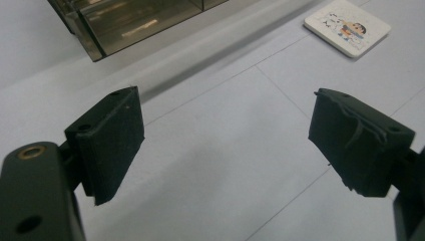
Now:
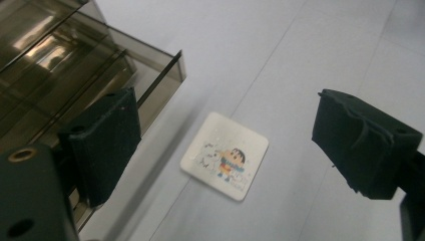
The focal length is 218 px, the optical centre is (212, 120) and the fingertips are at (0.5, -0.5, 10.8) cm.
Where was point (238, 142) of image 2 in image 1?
[362, 20]
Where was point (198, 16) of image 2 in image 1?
out of view
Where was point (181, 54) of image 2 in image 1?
out of view
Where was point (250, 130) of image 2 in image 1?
[374, 16]
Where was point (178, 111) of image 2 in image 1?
out of view
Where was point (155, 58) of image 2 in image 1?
out of view
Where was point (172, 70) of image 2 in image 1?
out of view
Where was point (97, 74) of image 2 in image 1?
out of view
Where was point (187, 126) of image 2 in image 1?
[317, 2]
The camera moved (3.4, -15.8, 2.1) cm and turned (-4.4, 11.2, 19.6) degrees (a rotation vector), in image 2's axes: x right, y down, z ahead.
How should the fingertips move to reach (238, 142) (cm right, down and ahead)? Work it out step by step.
Same point in image 1: (362, 20)
Lens distortion: small
With the camera's turn undone = (362, 20) rotated by (4.4, -11.2, -19.6) degrees = (271, -27)
Disparity in y = -27 - 142 = -169 px
Pixels from centre = -27 - 120 = -147 px
Depth = (focal length * move down - pixels from centre * move ahead) / disparity = (218 * (-15.8) - (-147) * 2.1) / (-169) = (-3444.4 - (-308.7)) / (-169) = -3135.7 / (-169) = 18.6 cm
Right of the camera = (x - centre x) * depth / focal length = (238 - 212) * 18.6 / 218 = 2.2 cm
Down from the camera = (y - centre y) * depth / focal length = (142 - 120) * 18.6 / 218 = 1.9 cm
Offset = (right, down, depth) - fingertips = (2.2, 1.9, 18.6) - (0.5, -0.5, 10.8) = (1.7, 2.4, 7.8) cm
If I closed now, would that point be between the fingertips? no
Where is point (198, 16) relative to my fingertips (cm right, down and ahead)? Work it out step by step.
Same point in image 1: out of view, so can't triangulate
Depth ≈ 24.4 cm
Right of the camera = (x - centre x) * depth / focal length = (198 - 212) * 24.4 / 218 = -1.6 cm
Down from the camera = (y - centre y) * depth / focal length = (16 - 120) * 24.4 / 218 = -11.6 cm
Offset = (right, down, depth) - fingertips = (-1.6, -11.6, 24.4) - (0.5, -0.5, 10.8) = (-2.1, -11.1, 13.6) cm
If I closed now, would that point be between the fingertips? no
